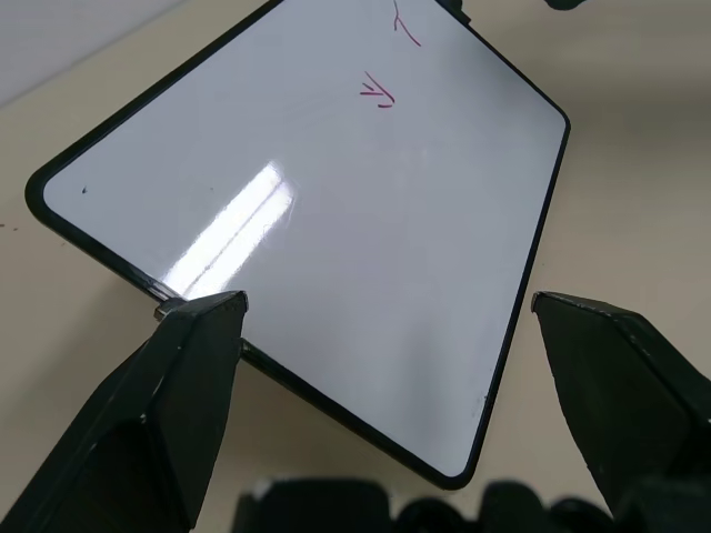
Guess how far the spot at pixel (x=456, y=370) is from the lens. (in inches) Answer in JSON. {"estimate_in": 7.7}
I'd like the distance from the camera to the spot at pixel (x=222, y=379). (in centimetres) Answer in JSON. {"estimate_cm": 8.8}
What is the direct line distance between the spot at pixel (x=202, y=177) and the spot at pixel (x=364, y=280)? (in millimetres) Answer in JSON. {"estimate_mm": 79}
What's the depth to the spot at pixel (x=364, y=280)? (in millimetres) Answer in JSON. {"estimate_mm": 193}
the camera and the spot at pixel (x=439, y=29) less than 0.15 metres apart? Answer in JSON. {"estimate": false}
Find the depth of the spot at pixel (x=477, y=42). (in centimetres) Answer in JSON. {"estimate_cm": 30.2}
